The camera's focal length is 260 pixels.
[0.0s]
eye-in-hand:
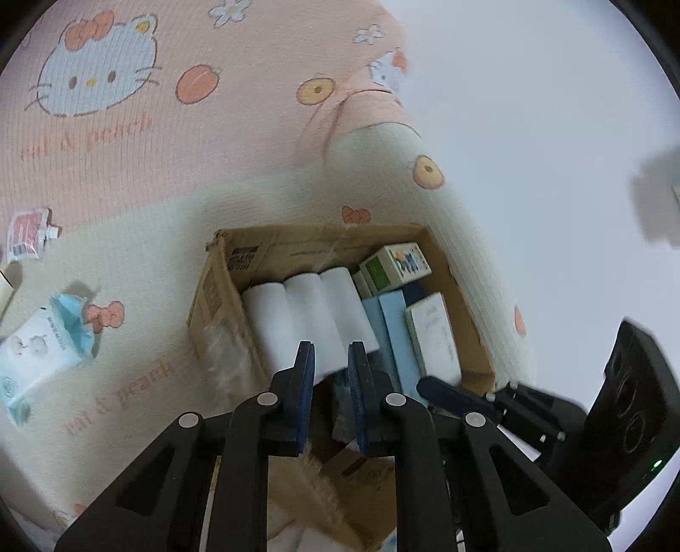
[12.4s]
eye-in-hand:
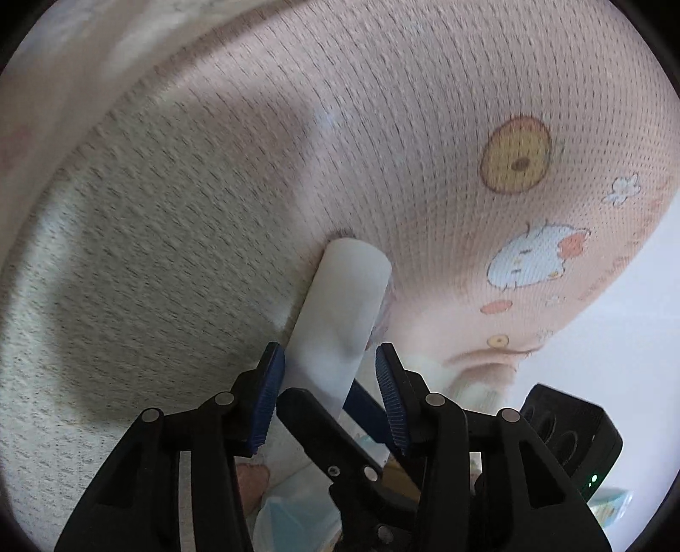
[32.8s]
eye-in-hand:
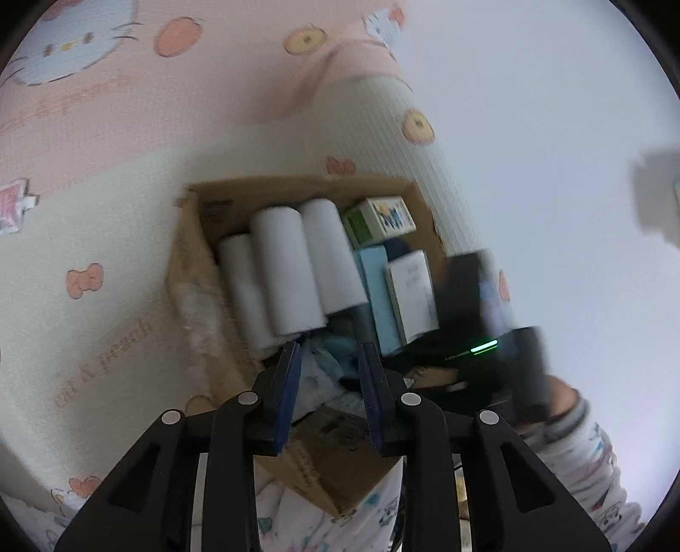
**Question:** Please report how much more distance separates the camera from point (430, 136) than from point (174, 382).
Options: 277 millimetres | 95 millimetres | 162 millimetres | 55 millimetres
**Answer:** 55 millimetres

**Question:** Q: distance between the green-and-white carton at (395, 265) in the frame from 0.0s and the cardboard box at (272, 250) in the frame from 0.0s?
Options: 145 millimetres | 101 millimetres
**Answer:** 145 millimetres

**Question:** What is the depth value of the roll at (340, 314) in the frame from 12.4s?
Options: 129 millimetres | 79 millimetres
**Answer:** 129 millimetres

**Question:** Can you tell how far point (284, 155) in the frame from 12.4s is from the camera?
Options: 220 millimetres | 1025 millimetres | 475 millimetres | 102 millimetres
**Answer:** 102 millimetres

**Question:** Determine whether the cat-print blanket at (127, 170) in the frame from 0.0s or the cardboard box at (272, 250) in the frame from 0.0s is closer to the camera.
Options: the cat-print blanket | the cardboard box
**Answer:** the cardboard box

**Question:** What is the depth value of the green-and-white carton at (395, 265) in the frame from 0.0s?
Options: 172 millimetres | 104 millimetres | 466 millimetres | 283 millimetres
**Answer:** 283 millimetres

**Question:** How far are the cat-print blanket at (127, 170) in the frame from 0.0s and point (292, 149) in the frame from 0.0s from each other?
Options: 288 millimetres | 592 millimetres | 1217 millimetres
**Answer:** 288 millimetres

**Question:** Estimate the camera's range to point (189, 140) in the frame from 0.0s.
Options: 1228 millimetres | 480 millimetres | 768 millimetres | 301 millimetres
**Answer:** 301 millimetres

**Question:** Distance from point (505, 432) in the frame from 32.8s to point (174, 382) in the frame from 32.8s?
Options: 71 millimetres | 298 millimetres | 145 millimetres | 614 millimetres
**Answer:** 298 millimetres

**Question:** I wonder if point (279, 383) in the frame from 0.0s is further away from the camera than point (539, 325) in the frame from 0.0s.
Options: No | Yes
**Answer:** No

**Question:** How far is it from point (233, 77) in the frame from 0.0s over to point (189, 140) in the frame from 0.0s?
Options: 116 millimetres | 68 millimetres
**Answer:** 116 millimetres

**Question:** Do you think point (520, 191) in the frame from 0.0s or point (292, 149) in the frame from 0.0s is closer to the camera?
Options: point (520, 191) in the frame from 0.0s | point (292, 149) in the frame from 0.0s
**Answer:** point (520, 191) in the frame from 0.0s

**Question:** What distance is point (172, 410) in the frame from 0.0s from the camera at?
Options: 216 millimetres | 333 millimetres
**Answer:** 216 millimetres

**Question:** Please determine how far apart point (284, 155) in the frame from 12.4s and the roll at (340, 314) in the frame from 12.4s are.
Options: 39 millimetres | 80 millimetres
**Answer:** 80 millimetres

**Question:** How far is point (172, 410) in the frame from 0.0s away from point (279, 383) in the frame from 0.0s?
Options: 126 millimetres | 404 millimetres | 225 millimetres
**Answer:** 225 millimetres

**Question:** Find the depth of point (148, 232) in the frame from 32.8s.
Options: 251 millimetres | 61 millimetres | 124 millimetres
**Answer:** 251 millimetres

